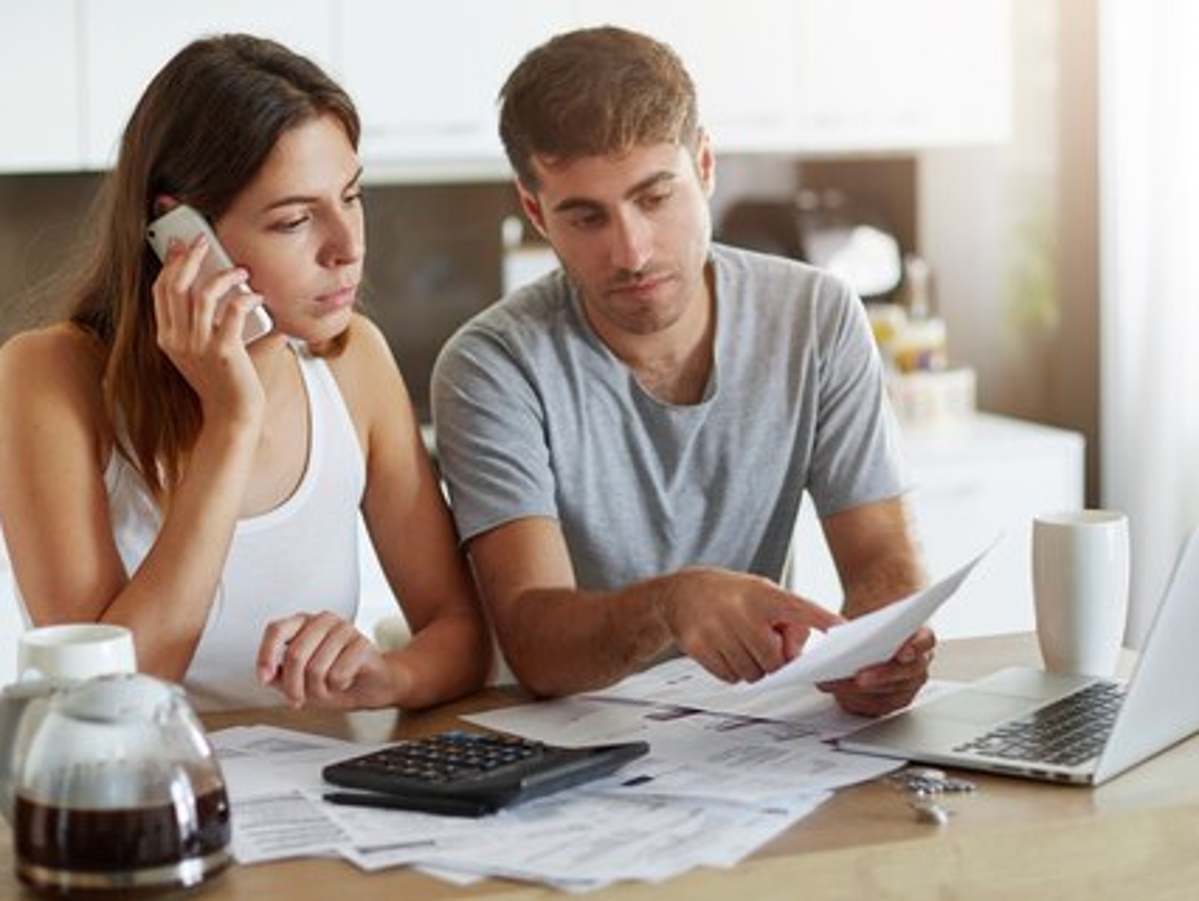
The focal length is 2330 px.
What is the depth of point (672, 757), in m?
1.974
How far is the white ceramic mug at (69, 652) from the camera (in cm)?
170.0
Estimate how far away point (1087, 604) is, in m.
2.188
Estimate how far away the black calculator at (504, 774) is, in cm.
181.0
